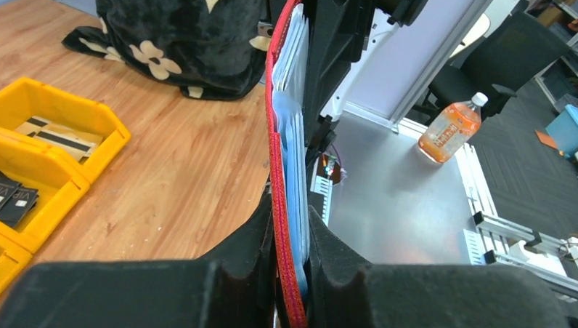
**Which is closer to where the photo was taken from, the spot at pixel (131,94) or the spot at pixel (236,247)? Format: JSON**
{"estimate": "spot at pixel (236,247)"}

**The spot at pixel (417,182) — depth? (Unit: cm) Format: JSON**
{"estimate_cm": 78.5}

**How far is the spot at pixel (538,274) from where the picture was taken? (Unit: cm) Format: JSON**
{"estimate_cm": 67.6}

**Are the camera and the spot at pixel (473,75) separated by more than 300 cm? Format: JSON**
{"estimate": false}

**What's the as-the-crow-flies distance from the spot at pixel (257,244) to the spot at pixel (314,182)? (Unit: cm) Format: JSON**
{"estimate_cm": 58.6}

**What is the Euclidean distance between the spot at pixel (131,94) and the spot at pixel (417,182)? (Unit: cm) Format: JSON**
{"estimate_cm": 69.7}

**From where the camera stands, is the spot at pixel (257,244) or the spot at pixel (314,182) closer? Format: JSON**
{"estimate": "spot at pixel (257,244)"}

